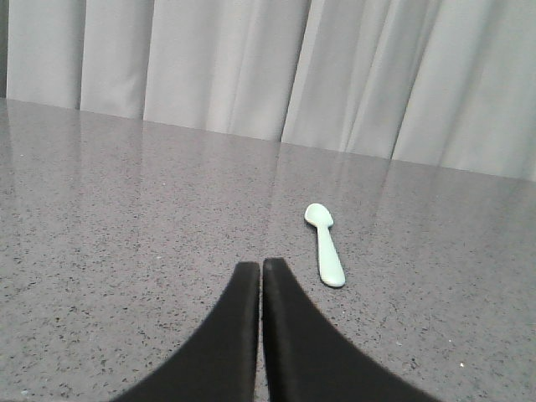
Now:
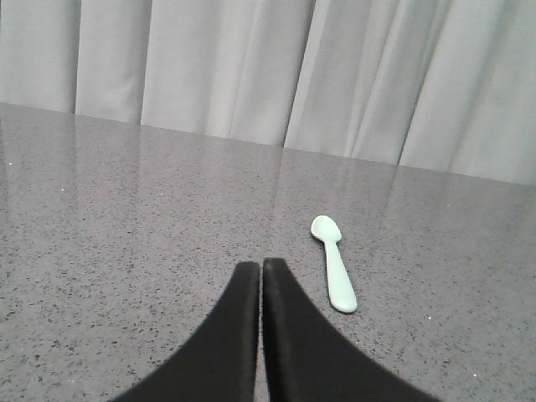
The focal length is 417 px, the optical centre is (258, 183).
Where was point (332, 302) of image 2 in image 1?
[322, 278]
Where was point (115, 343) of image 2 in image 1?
[126, 309]
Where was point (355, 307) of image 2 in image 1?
[343, 283]
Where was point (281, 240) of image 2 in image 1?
[277, 225]
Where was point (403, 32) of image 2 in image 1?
[395, 31]
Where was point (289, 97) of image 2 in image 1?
[286, 94]
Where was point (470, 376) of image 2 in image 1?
[445, 341]
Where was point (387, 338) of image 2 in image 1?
[371, 309]
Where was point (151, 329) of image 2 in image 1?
[157, 298]
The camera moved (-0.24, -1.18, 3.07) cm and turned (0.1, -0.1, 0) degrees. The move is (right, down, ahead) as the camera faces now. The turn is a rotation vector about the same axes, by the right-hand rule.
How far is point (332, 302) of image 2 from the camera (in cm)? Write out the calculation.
In image 1: (322, 278)
Lens distortion: small
Corrected for the turn = (322, 278) rotated by (-0.1, 0.1, 0) degrees = (323, 279)
Parallax in y = 279 − 302 = -23 px
Pixels from centre = 279 − 183 = 96 px
Depth = (focal length × move down − pixels from centre × move ahead) / parallax = (417 × (-1.18) − 96 × 3.07) / (-23) = (-492.06 − 294.72) / (-23) = -786.78 / (-23) = 34.2 cm
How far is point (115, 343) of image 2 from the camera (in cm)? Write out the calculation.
In image 1: (126, 309)
Lens distortion: small
Corrected for the turn = (126, 309) rotated by (-0.1, 0.1, 0) degrees = (127, 310)
Parallax in y = 310 − 343 = -33 px
Pixels from centre = 310 − 183 = 127 px
Depth = (focal length × move down − pixels from centre × move ahead) / parallax = (417 × (-1.18) − 127 × 3.07) / (-33) = (-492.06 − 389.89) / (-33) = -881.95 / (-33) = 26.7 cm
